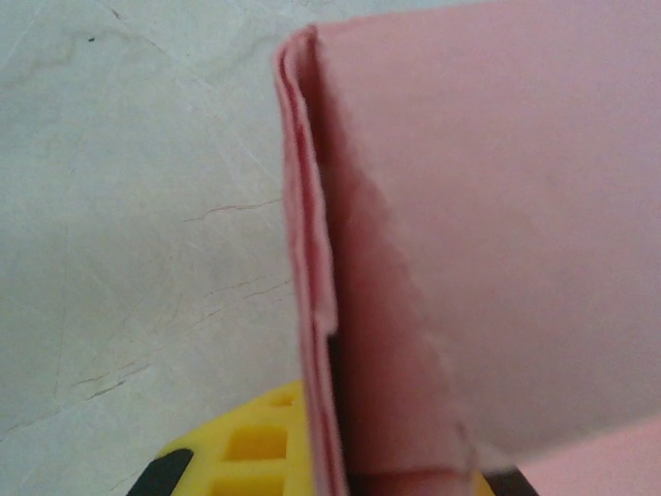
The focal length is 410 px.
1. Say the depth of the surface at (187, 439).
6.5 centimetres
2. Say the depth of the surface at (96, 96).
11.6 centimetres
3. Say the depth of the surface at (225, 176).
14.1 centimetres
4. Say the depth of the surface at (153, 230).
12.5 centimetres
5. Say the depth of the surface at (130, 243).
12.0 centimetres
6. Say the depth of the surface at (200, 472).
5.7 centimetres
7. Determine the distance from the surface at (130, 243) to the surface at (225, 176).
3.9 centimetres
